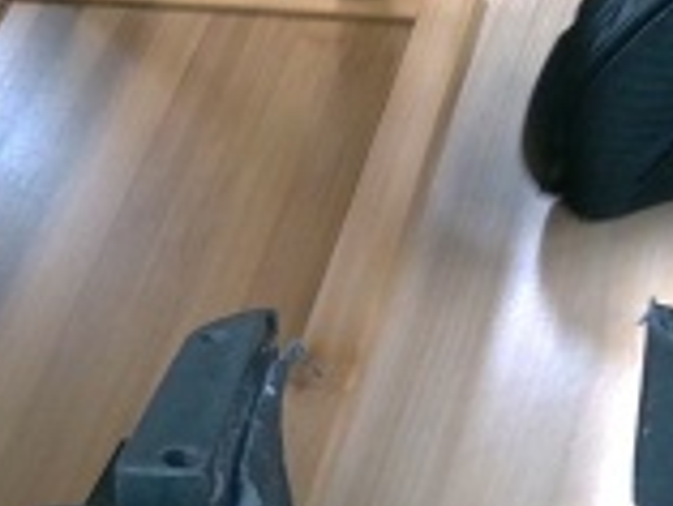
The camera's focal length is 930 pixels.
the surface at (306, 272) depth estimate (inches) ... 12
camera depth of the bottom shelf at (75, 220) (inches) ... 13
the surface at (447, 220) z distance from camera (inches) ... 12
the surface at (156, 263) distance to camera (inches) ... 13
